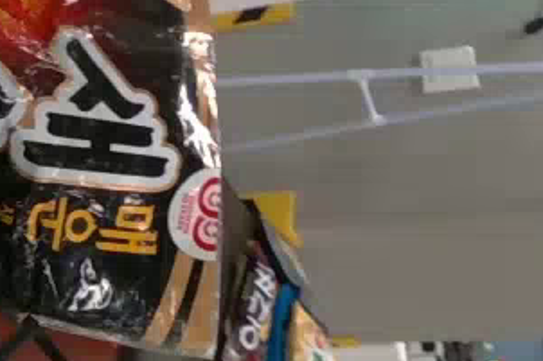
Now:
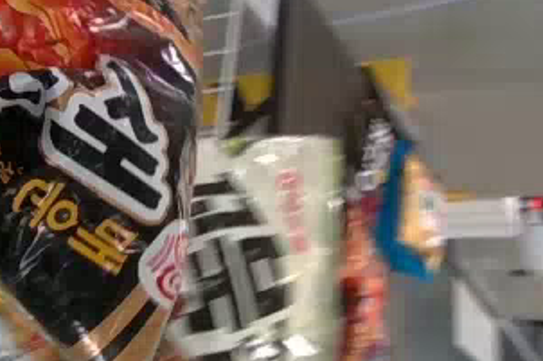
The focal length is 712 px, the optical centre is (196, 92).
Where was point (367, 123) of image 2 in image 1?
[251, 266]
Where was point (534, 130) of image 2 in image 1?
[425, 271]
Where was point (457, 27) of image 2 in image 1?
[345, 159]
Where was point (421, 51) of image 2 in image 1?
[307, 183]
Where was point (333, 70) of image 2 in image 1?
hidden
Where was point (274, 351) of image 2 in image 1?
out of view
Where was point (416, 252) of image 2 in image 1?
out of view
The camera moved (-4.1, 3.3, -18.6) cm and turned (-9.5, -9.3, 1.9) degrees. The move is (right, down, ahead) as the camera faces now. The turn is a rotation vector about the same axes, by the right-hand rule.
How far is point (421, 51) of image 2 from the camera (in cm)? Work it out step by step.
Match in image 1: (307, 183)
Lens distortion: small
Corrected for the turn = (307, 183) rotated by (9.5, 9.3, -1.9) degrees = (430, 60)
Disparity in x = 430 - 421 = 9 px, too small to triangulate
Depth: about 174.5 cm
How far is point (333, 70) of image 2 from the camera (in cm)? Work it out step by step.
Match in image 1: hidden, so can't triangulate
Depth: about 141.9 cm
